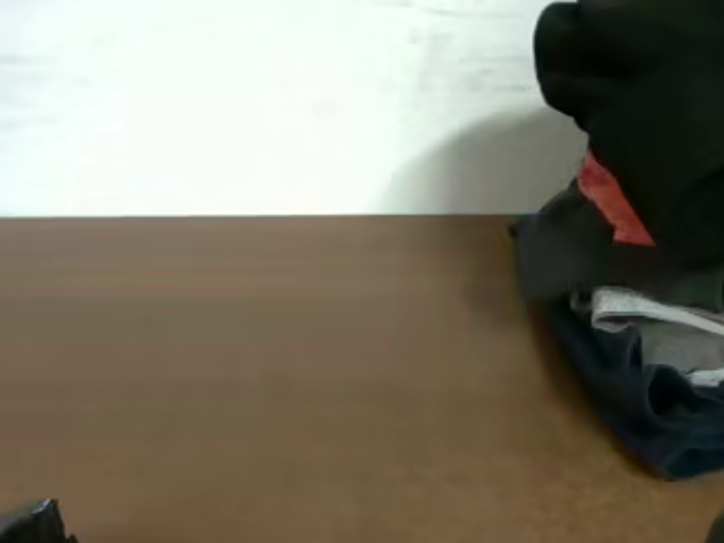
The spot at pixel (264, 116) is at a depth of 60cm.
The range from the camera to the spot at pixel (453, 184) is 61cm.
The spot at pixel (327, 41) appears at a camera distance of 56cm.
Measured from the camera, the spot at pixel (461, 312) is 47cm away.
From where the picture was taken, the spot at pixel (304, 499) is about 33cm away.
The estimated distance from the spot at pixel (453, 184) to the spot at pixel (327, 41) is 16cm.
Between the spot at pixel (295, 108) and the spot at pixel (550, 344), the one that comes first in depth is the spot at pixel (550, 344).
